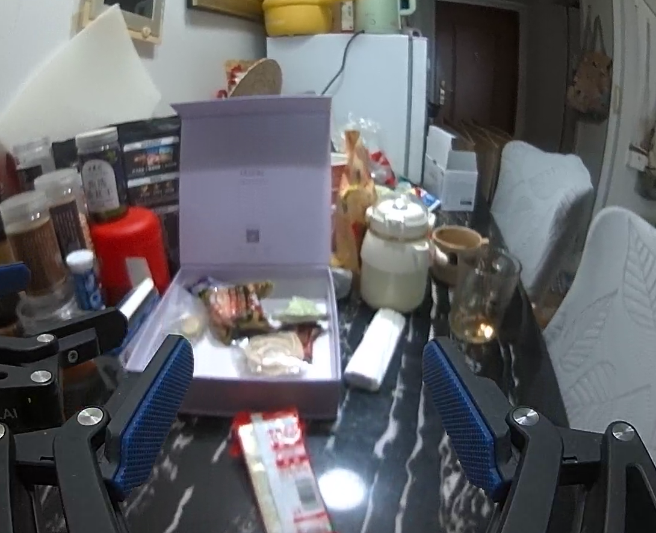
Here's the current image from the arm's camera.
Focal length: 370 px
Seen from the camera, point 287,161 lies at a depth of 20 inches.
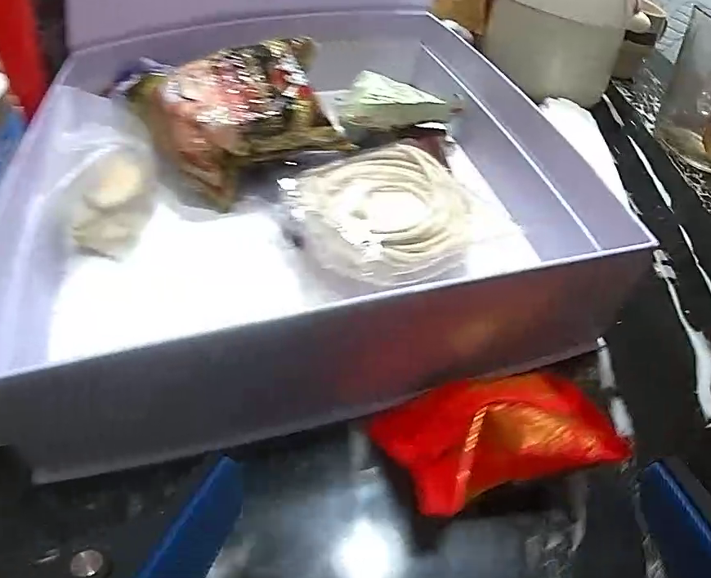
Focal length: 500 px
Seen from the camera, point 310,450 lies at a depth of 6 inches.
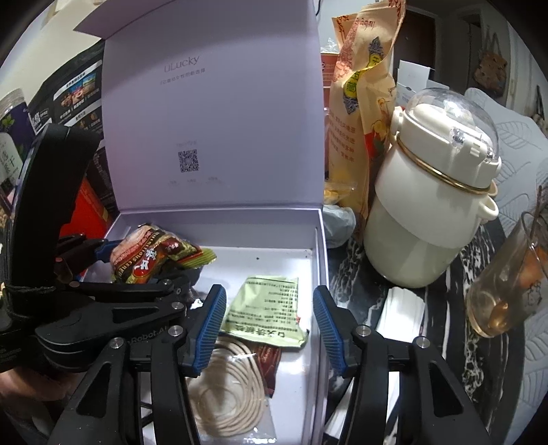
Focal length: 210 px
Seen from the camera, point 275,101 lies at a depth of 5 inches.
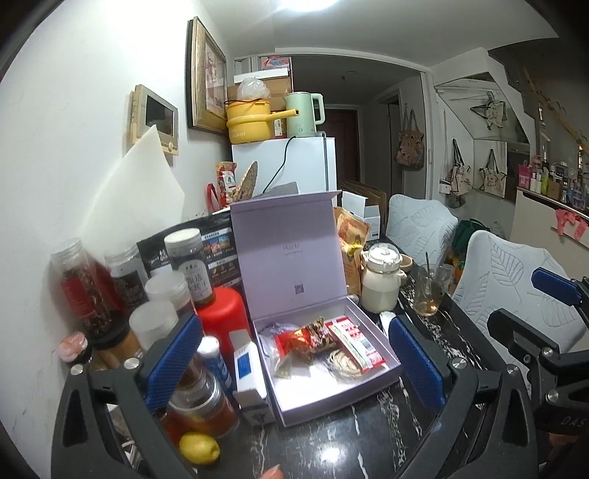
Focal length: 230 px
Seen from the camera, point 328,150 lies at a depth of 40 inches.
